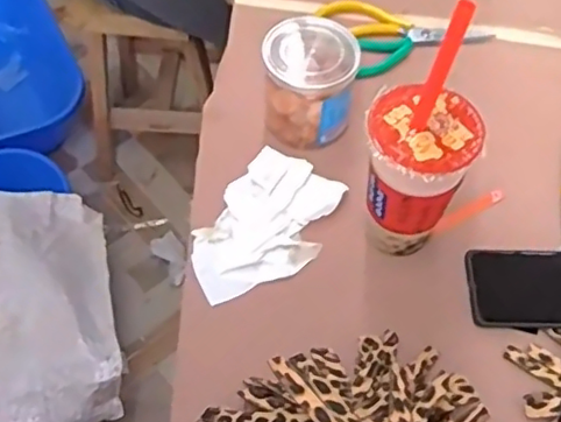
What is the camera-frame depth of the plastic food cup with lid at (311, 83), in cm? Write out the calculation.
Edge pixels: (310, 15), (310, 149)
Actual span across the view ~ 12.4 cm
Span in the image = 149 - 15 = 134 px
Focal length ~ 670 px
Distance = focal length * actual span / span in the image = 670 * 12.4 / 134 = 62.0 cm
